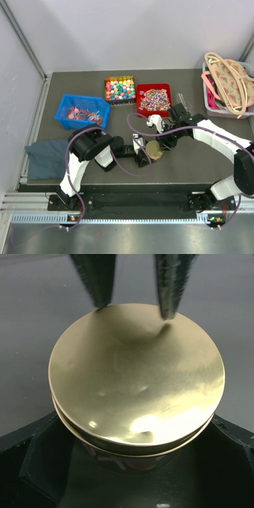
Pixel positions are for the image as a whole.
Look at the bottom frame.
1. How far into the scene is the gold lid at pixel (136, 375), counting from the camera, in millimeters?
about 89 millimetres
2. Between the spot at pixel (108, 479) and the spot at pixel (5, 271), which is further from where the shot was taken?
the spot at pixel (5, 271)
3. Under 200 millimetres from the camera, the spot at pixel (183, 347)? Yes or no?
yes
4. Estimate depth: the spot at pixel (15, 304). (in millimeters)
about 226 millimetres
